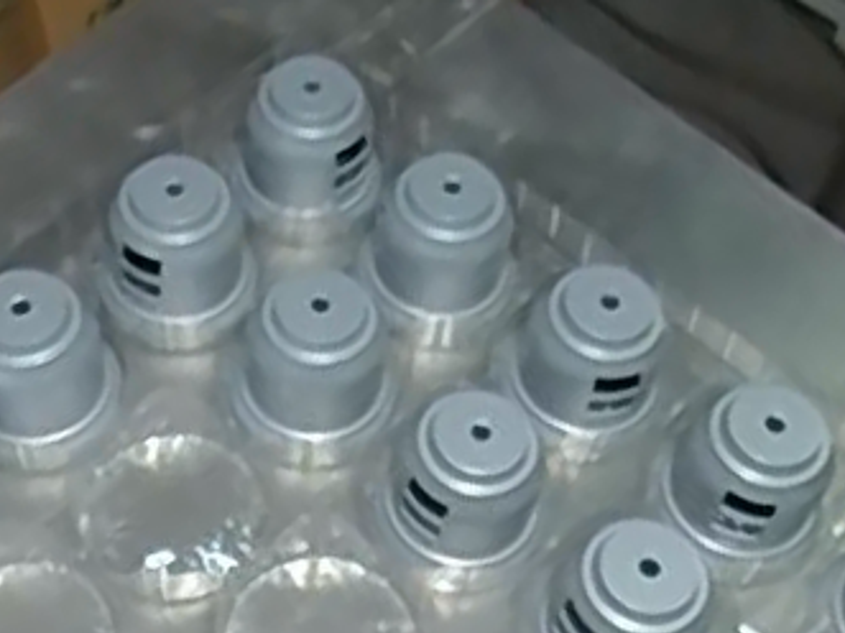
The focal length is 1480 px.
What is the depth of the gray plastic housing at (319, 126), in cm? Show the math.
Edge pixels: (311, 53), (311, 218)
Actual size ~ 9.8 cm
Size in pixels = 218 - 53 = 165 px
Distance = focal length * actual size / size in pixels = 1480 * 9.8 / 165 = 87.9 cm
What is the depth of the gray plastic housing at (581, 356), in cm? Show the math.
Edge pixels: (589, 264), (589, 430)
Actual size ~ 9.0 cm
Size in pixels = 430 - 264 = 166 px
Distance = focal length * actual size / size in pixels = 1480 * 9.0 / 166 = 80.2 cm
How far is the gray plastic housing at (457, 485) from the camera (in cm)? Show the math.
Edge pixels: (466, 389), (466, 562)
Actual size ~ 8.8 cm
Size in pixels = 562 - 389 = 173 px
Distance = focal length * actual size / size in pixels = 1480 * 8.8 / 173 = 75.3 cm
